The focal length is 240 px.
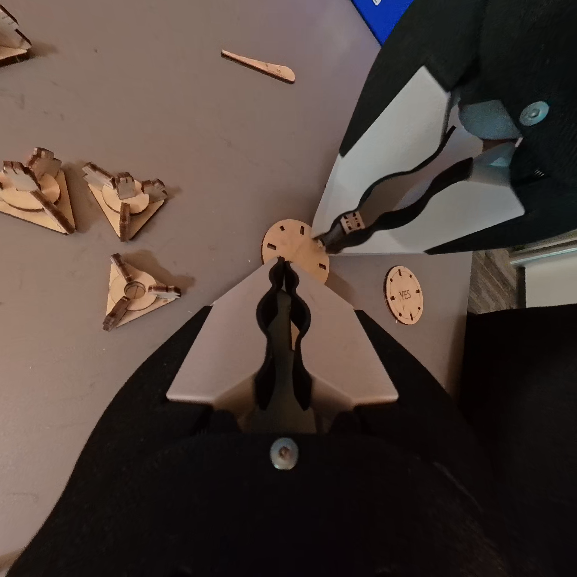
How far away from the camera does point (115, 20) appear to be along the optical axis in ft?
0.42

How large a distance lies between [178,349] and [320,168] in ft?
0.57

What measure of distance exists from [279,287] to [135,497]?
0.09 m

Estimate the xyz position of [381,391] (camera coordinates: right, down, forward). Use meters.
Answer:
(0.026, 0.028, 0.067)

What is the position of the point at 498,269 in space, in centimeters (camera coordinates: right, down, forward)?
(194.2, -17.9, 224.0)

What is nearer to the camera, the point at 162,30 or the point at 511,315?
the point at 162,30

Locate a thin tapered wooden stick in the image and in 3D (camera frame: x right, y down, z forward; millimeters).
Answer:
(259, 67), at (-21, -159, 174)

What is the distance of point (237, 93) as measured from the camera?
163 mm

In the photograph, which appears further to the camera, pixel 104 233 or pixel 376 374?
pixel 104 233

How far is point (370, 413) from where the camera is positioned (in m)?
0.06

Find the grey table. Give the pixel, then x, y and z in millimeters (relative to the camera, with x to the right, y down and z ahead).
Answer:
[162, 118], at (-69, -93, 133)

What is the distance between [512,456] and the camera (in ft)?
0.58

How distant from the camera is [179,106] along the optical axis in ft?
0.46

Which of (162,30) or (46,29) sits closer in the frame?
(46,29)

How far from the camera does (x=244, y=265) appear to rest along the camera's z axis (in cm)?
14.3

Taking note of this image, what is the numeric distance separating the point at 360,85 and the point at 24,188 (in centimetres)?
28.7

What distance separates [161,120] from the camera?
133 millimetres

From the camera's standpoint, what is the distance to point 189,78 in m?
0.15
